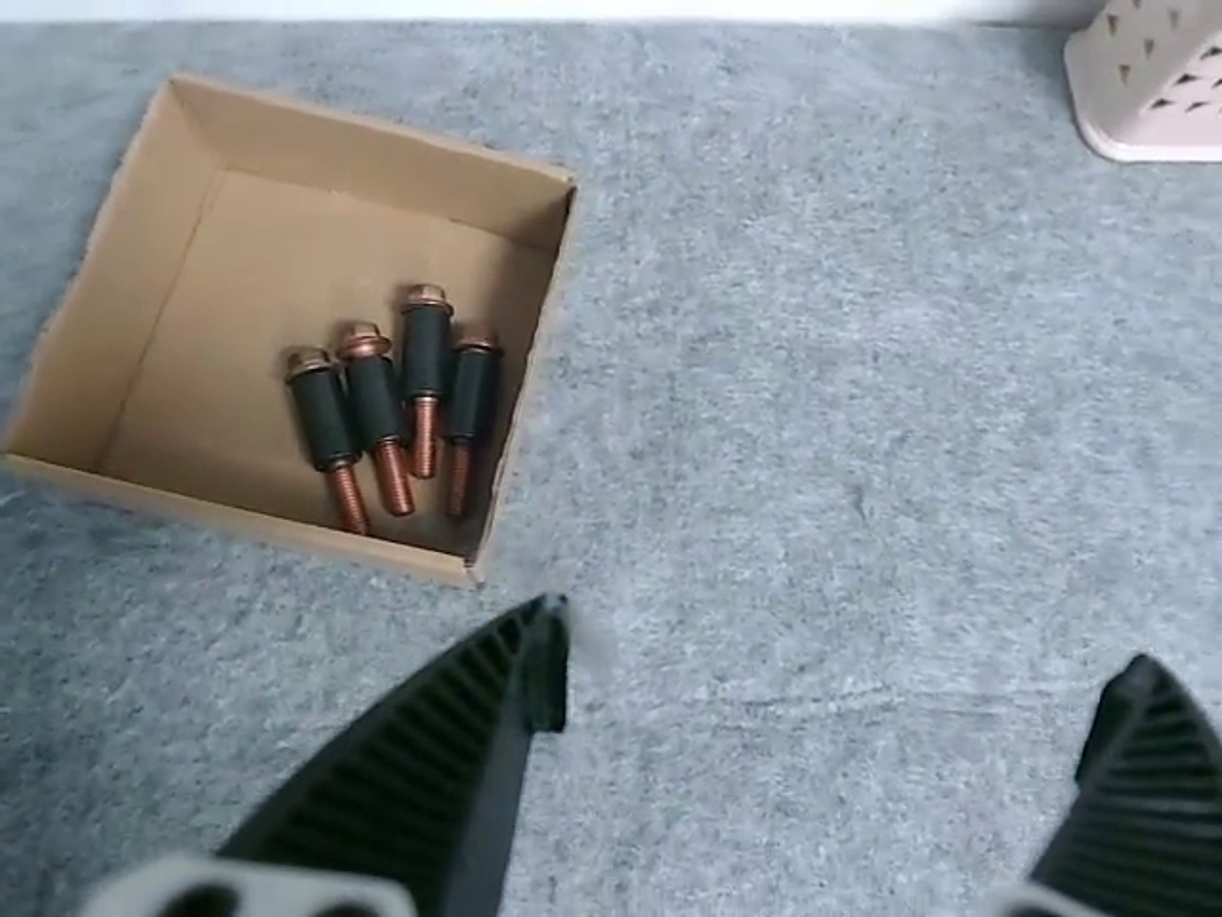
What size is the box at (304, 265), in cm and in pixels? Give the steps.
Physical size: about 15.3 cm
Edges: (240, 526), (342, 114)
Size in pixels = sqrt((342 - 240)^2 + (526 - 114)^2) = 424 px
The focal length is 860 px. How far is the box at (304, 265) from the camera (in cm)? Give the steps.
Distance from the camera = focal length * physical size / size in pixels = 860 * 15.3 / 424 = 31.0 cm
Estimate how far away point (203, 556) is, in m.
0.314
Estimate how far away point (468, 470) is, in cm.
32.2
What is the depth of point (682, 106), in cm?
38.5
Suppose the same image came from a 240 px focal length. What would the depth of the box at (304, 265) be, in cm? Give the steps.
Distance from the camera = focal length * physical size / size in pixels = 240 * 15.3 / 424 = 8.7 cm
